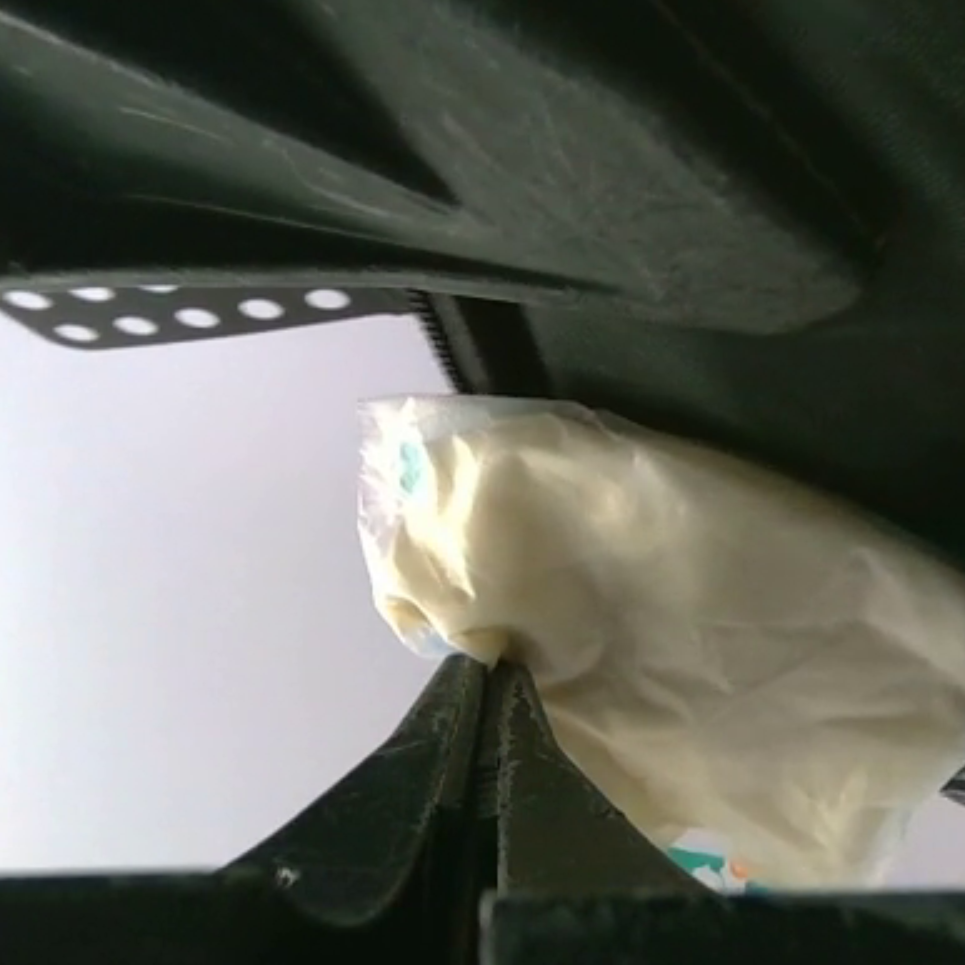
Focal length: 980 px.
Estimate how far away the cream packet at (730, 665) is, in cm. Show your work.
True span ≈ 9.4 cm
Edge pixels: (359, 506), (961, 764)
Span in the image = √((961 - 359)² + (764 - 506)²) = 655 px
Distance from the camera = focal length × true span / span in the image = 980 × 9.4 / 655 = 14.1 cm
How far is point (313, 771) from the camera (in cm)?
54.7
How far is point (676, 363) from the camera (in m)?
0.111
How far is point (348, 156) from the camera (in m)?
0.077
